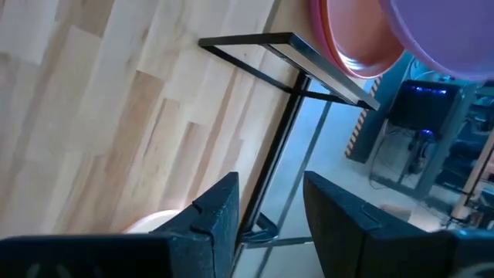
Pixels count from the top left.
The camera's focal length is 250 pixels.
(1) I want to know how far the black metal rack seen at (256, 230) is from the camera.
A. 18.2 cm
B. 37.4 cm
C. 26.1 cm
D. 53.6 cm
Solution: D
